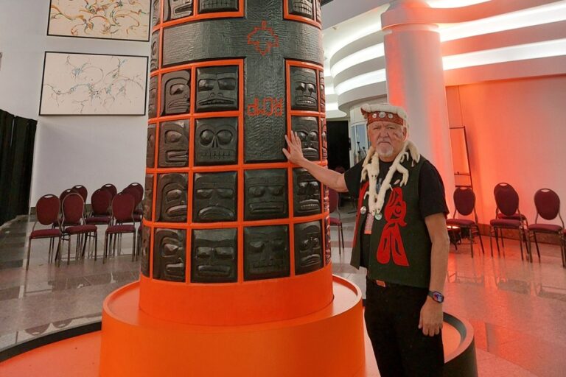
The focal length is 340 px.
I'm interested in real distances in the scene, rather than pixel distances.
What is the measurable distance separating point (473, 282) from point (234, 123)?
3.63 m

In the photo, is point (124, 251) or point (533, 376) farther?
point (124, 251)

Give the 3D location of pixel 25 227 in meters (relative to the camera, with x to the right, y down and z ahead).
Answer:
(-5.91, 0.91, 7.81)

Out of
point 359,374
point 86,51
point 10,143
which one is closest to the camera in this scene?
point 359,374

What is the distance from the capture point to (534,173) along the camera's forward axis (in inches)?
236

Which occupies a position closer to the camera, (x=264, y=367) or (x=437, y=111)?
(x=264, y=367)

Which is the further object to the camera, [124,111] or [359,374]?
[124,111]

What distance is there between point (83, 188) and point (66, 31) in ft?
17.1

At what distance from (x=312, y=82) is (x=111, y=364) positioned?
1803 millimetres

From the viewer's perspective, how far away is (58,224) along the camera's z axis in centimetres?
556

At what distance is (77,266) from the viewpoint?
486cm

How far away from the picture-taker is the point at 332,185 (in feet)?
5.62

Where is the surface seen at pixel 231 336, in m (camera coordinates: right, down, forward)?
(-0.23, 0.66, 1.52)

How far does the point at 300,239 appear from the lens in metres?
1.79

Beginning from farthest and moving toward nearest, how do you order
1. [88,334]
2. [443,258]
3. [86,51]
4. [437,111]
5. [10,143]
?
[86,51], [10,143], [437,111], [88,334], [443,258]

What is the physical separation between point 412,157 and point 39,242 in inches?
292

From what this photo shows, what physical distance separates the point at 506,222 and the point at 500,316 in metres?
2.56

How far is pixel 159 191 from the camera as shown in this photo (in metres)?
1.80

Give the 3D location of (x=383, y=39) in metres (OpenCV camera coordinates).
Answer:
(1.99, -2.96, 6.74)

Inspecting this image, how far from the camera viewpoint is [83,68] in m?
9.81

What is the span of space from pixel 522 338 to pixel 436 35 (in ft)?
17.0

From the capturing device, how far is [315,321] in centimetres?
165

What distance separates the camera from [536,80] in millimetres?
5938
